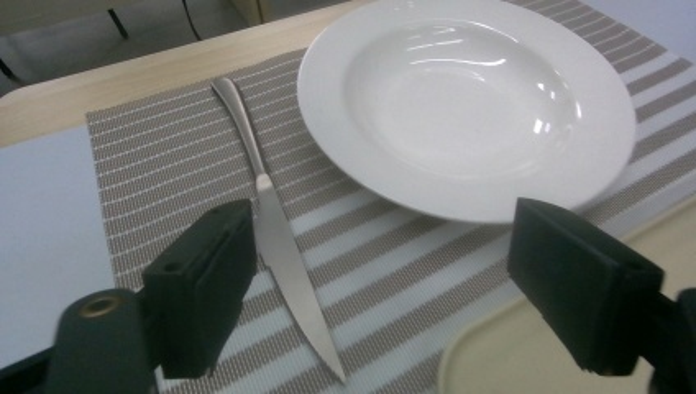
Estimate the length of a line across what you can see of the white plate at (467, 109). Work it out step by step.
True size: about 20.1 cm
Opposite edges: (302, 111), (632, 111)
Size in pixels = 632 - 302 = 330 px
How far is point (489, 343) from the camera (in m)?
0.17
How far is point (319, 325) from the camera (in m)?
0.18
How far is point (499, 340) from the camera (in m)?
0.17
